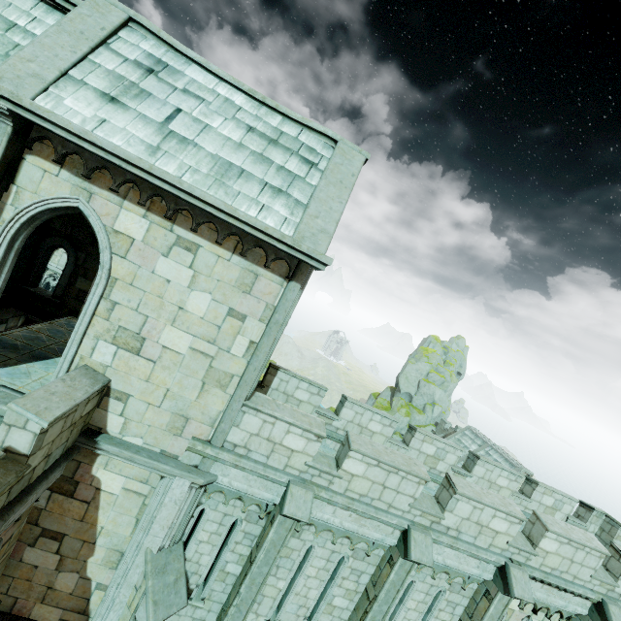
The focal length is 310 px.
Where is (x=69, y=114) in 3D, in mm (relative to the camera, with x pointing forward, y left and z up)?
(5570, 4326, 3525)

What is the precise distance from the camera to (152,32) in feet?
21.8

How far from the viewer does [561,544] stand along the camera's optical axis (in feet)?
29.2

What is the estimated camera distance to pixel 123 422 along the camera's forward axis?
6.95m

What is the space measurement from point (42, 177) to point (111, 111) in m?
1.92

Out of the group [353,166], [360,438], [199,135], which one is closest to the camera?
[199,135]

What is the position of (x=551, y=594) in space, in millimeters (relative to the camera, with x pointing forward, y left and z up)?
(9102, -7068, -8319)

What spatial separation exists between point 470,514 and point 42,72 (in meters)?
13.7

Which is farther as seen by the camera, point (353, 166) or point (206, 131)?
point (353, 166)

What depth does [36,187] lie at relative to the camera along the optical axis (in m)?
6.13

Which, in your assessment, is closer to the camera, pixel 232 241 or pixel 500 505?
pixel 232 241

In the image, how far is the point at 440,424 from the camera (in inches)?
1751

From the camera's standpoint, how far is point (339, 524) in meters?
7.89

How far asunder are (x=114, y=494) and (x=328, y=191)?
332 inches

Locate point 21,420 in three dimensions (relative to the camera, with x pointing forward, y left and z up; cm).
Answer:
(482, 448, -171)

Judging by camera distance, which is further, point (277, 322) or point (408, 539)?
point (408, 539)

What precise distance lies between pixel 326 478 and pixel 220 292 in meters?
5.24

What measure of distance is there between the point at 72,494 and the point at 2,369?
3.33 meters

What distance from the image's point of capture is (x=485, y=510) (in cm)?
844

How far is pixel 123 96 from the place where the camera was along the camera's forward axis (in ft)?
19.8

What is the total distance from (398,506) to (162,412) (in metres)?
6.36

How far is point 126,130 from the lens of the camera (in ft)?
19.1

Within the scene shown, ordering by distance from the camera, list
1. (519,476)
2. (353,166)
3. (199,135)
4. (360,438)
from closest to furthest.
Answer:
(199,135), (353,166), (360,438), (519,476)
